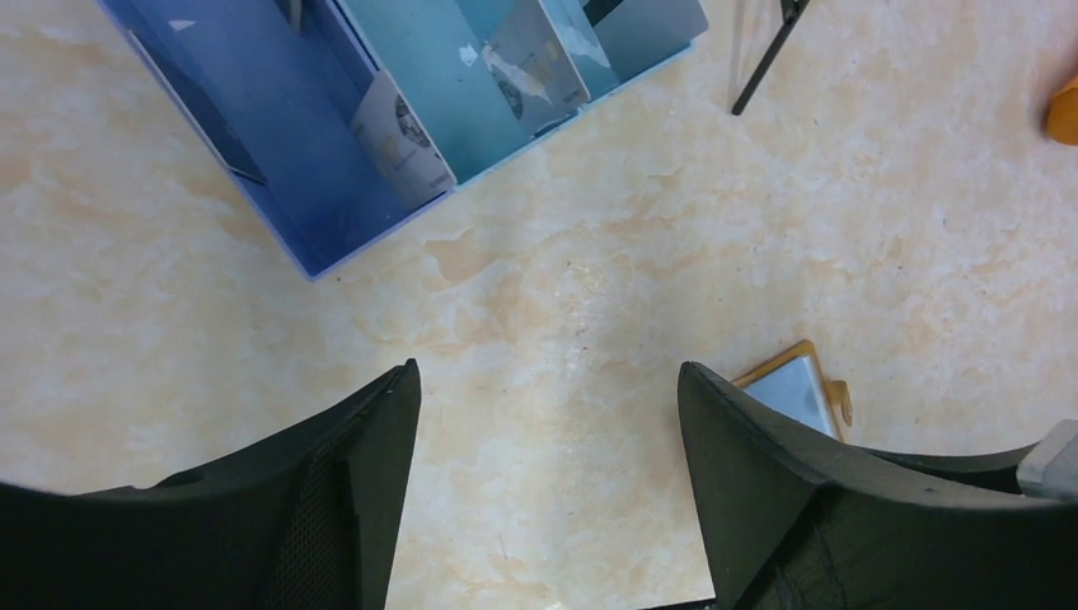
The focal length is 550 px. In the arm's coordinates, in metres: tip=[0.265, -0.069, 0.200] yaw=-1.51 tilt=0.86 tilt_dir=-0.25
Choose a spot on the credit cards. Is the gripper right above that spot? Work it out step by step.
Credit cards: pixel (404, 141)
Where the gripper would land: (443, 319)
Error right in the picture: about -0.027 m
Error up in the picture: about 0.086 m
Picture right, in the arm's axes = (cos(yaw), sin(yaw)) = (cos(-1.51), sin(-1.51)) = (0.061, -0.998)
Picture up, in the arm's axes = (-sin(yaw), cos(yaw)) = (0.998, 0.061)
Move = error right * picture right + error up * picture up = -0.027 * (0.061, -0.998) + 0.086 * (0.998, 0.061) = (0.084, 0.032) m
New position = tip + move = (0.265, -0.069) + (0.084, 0.032) = (0.349, -0.037) m
Distance to move = sqrt(0.084^2 + 0.032^2) = 0.090 m
Lined up (within 0.02 m)? 0.090 >= 0.02, so no
